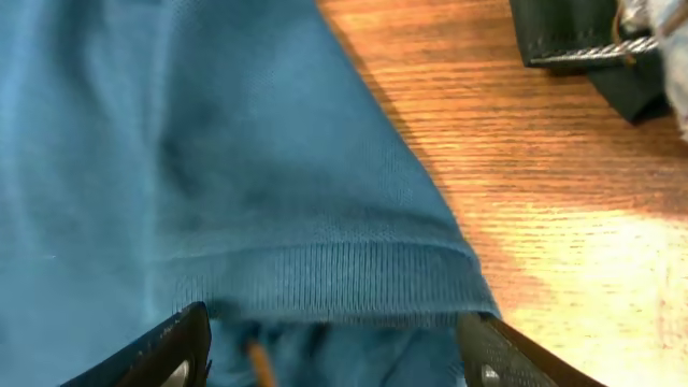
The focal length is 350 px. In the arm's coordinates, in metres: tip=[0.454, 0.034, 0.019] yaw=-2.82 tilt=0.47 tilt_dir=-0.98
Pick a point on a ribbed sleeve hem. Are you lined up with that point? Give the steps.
Ribbed sleeve hem: pixel (324, 282)
Where the gripper would land: (345, 307)
Error right in the picture ≈ -0.006 m
Error up in the picture ≈ 0.007 m
Picture right, in the arm's axes = (cos(yaw), sin(yaw)) = (cos(-2.82), sin(-2.82)) = (-0.949, -0.316)
Picture up, in the arm's axes = (-sin(yaw), cos(yaw)) = (0.316, -0.949)
Move = error right × picture right + error up × picture up = -0.006 × (-0.949, -0.316) + 0.007 × (0.316, -0.949) = (0.008, -0.005) m
New position = tip + move = (0.454, 0.034) + (0.008, -0.005) = (0.462, 0.029) m
Distance to move = √(0.008² + (-0.005)²) = 0.009 m
Lined up (within 0.02 m)? 0.009 < 0.02, so yes
